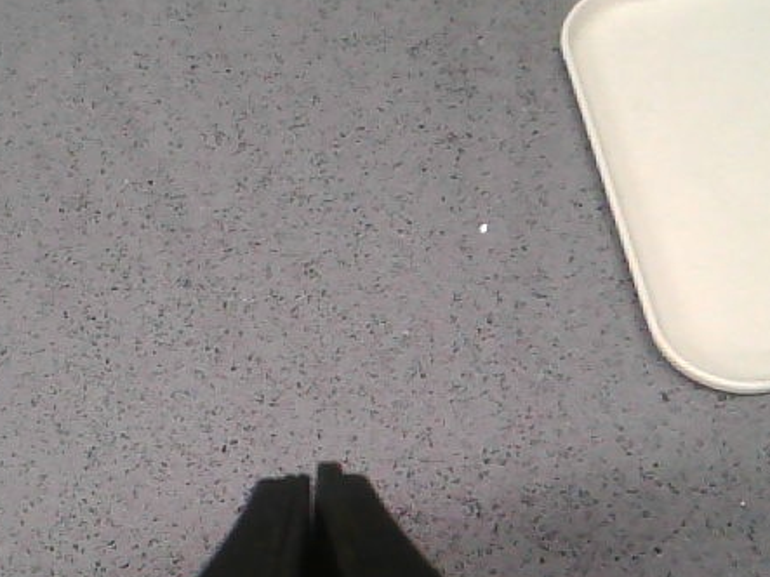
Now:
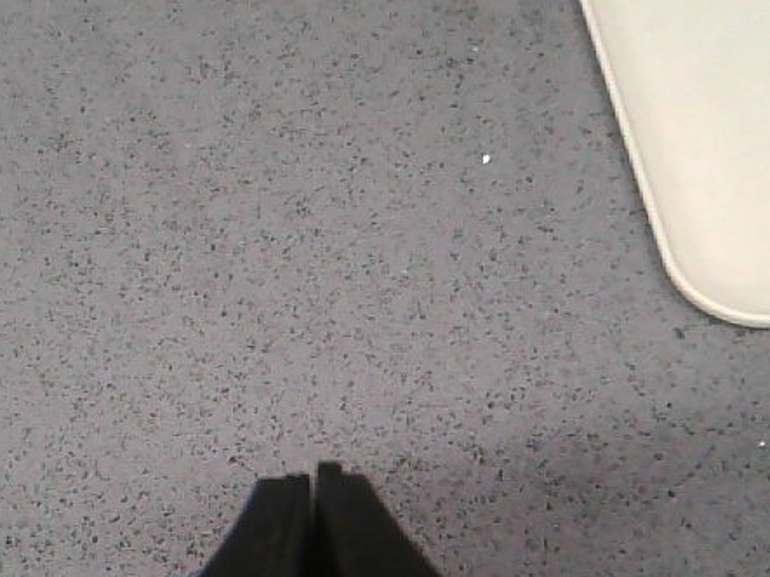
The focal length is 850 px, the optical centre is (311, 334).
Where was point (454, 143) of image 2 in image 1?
[454, 212]
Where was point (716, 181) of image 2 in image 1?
[699, 255]
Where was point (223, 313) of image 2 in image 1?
[233, 368]
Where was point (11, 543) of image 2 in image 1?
out of view
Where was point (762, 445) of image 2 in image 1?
[742, 505]
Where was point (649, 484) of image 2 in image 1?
[636, 540]
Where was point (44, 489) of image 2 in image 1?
[57, 534]
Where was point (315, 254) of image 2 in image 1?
[322, 313]
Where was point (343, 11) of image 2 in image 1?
[350, 86]
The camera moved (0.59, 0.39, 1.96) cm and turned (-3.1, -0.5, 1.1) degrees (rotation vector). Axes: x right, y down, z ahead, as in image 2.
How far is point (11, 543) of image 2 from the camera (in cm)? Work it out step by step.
In image 1: out of view, so can't triangulate
Depth ≈ 35.2 cm
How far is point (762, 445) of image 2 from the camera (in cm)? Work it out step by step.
In image 1: (742, 505)
Lens distortion: small
Corrected for the turn = (742, 505) rotated by (3.1, 0.5, -1.1) degrees = (750, 450)
Shift in x = 750 − 762 = -12 px
Pixels from centre = 750 − 311 = 439 px
Depth = (focal length × move right − pixels from centre × move ahead) ÷ shift = (850 × 0.59 − 439 × 1.96) ÷ (-12) = (501.5 − 860.44) ÷ (-12) = -358.94 ÷ (-12) = 29.9 cm
